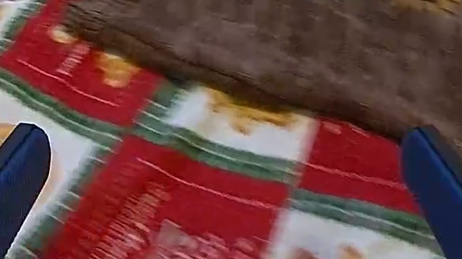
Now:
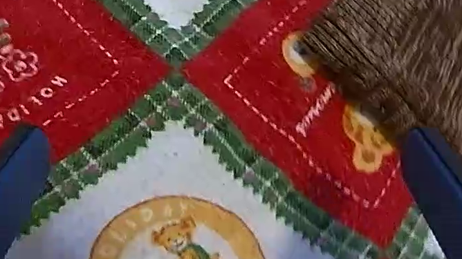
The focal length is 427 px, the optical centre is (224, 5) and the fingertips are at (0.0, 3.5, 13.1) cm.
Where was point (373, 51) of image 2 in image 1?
[106, 13]
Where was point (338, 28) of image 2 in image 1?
[77, 8]
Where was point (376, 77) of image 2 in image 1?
[106, 26]
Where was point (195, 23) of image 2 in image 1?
[3, 36]
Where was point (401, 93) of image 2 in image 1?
[125, 30]
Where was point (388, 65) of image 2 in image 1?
[120, 18]
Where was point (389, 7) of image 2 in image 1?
out of view
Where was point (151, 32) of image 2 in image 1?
out of view
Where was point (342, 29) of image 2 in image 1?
[82, 7]
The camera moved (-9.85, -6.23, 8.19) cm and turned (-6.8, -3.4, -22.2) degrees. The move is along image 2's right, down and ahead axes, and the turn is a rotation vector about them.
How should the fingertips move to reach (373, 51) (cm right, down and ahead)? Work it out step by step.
Same point in image 1: (106, 13)
Lens distortion: small
Corrected for the turn = (106, 13) rotated by (6.8, 3.4, 22.2) degrees = (147, -77)
Parallax in x = 147 - 373 = -226 px
Pixels from centre = 147 - 224 = -77 px
Depth = (focal length * move right - pixels from centre * move ahead) / parallax = (427 * (-9.85) - (-77) * 8.19) / (-226) = (-4205.95 - (-630.63)) / (-226) = -3575.32 / (-226) = 15.8 cm
Right of the camera: about 5.8 cm
Down from the camera: about 1.8 cm
Offset = (right, down, depth) - fingertips = (5.8, 1.8, 15.8) - (0.0, 3.5, 13.1) = (5.8, -1.7, 2.7) cm
Between the fingers? no
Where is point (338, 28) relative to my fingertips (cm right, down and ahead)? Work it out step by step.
Same point in image 1: (77, 8)
Lens distortion: small
Corrected for the turn = (77, 8) rotated by (6.8, 3.4, 22.2) degrees = (122, -92)
Parallax in x = 122 - 338 = -216 px
Pixels from centre = 122 - 224 = -102 px
Depth = (focal length * move right - pixels from centre * move ahead) / parallax = (427 * (-9.85) - (-102) * 8.19) / (-216) = (-4205.95 - (-835.38)) / (-216) = -3370.57 / (-216) = 15.6 cm
Right of the camera = (x - centre x) * depth / focal length = (338 - 224) * 15.6 / 427 = 4.2 cm
Down from the camera = (y - centre y) * depth / focal length = (28 - 5) * 15.6 / 427 = 0.8 cm
Offset = (right, down, depth) - fingertips = (4.2, 0.8, 15.6) - (0.0, 3.5, 13.1) = (4.2, -2.7, 2.5) cm
Between the fingers? no
